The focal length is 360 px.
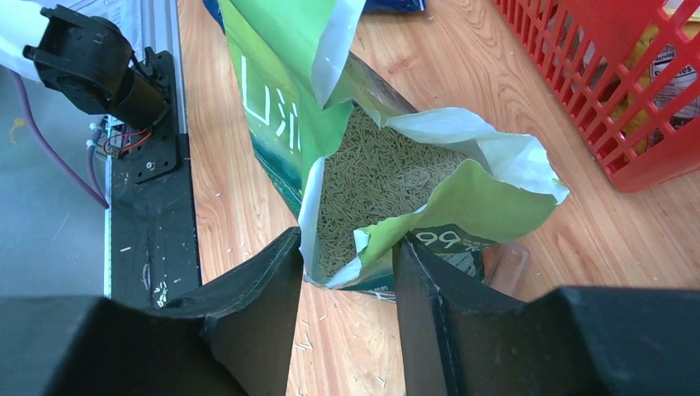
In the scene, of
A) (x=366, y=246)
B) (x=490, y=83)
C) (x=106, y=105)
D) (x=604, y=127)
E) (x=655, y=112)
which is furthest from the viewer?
(x=106, y=105)

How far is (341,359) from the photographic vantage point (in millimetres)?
326

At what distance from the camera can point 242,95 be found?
0.216 m

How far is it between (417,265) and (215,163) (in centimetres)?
38.8

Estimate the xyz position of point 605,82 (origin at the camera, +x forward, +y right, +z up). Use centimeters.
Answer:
(24.2, 17.9, 7.9)

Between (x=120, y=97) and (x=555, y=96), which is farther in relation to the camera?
(x=120, y=97)

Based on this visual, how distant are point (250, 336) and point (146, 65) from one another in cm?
55.3

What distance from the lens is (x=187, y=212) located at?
1.388ft

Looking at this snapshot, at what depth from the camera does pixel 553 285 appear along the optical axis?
11.69 inches

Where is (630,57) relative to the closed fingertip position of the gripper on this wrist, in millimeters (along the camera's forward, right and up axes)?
(64, 178, 102)

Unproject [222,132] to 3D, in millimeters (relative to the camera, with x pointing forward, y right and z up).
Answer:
(449, -158, 81)

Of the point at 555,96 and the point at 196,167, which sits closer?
the point at 555,96

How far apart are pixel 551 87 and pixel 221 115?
0.377 meters

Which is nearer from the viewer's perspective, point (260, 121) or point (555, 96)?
point (260, 121)

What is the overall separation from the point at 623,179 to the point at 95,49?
502 millimetres

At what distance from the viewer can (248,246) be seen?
389 mm

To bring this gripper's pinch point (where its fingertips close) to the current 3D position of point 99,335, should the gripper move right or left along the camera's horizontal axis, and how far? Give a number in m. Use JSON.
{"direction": "left", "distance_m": 0.019}

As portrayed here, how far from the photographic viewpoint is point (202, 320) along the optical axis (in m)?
0.052

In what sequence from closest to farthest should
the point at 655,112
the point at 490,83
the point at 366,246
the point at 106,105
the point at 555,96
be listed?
the point at 366,246, the point at 655,112, the point at 555,96, the point at 490,83, the point at 106,105

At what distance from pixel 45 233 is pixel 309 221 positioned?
20.87 inches

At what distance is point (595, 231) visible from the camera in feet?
0.984

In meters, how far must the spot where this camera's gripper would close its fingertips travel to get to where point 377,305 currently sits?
0.205

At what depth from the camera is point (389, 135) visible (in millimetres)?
135

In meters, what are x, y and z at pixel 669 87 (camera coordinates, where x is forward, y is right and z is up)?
(0.197, 0.181, 0.061)

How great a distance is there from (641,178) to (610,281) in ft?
0.288

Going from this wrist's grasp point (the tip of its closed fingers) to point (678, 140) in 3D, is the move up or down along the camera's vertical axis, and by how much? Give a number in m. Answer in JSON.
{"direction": "up", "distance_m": 0.050}

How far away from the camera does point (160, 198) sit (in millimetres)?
440
